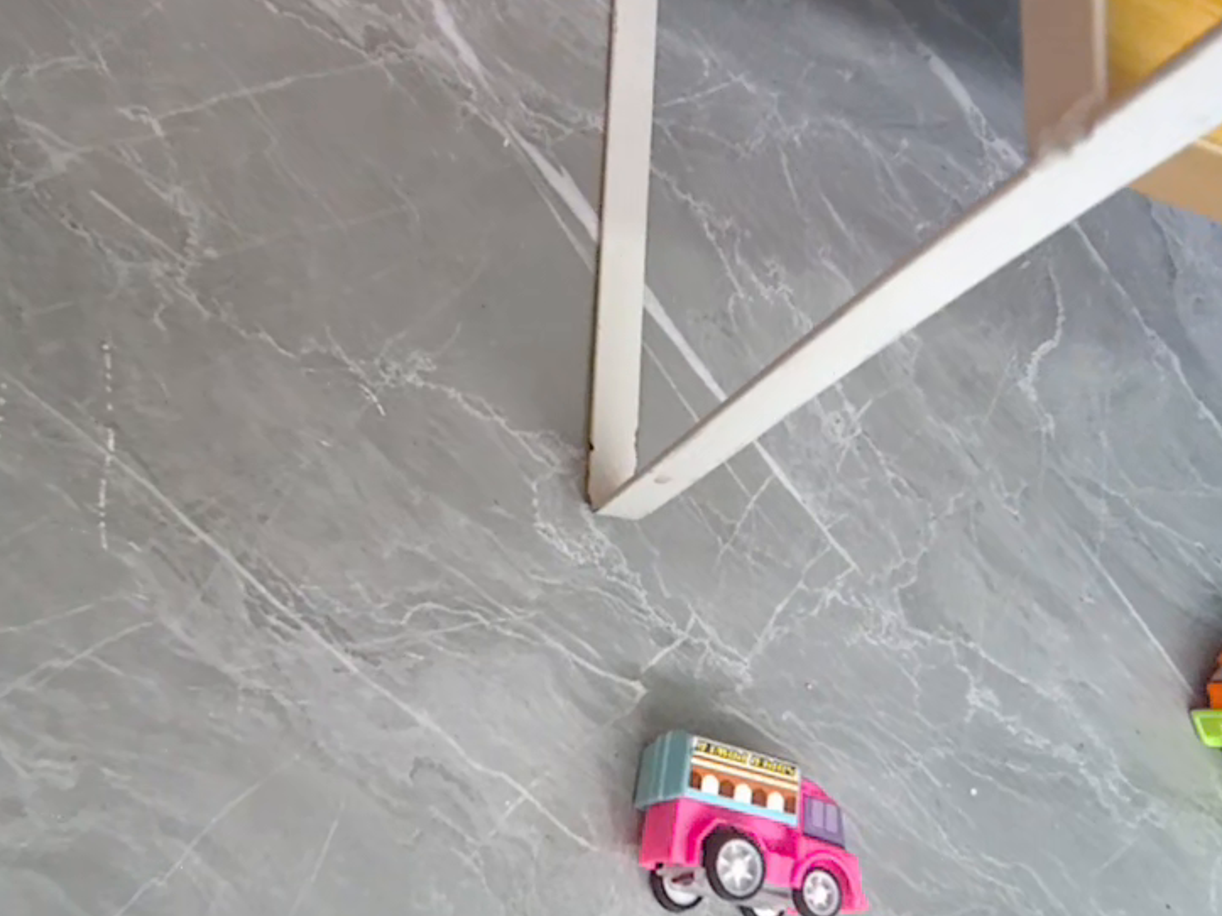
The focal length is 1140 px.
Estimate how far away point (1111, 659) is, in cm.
32.9
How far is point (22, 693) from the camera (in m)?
0.22
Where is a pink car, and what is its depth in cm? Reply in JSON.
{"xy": [736, 822], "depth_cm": 24.9}
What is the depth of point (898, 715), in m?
0.30
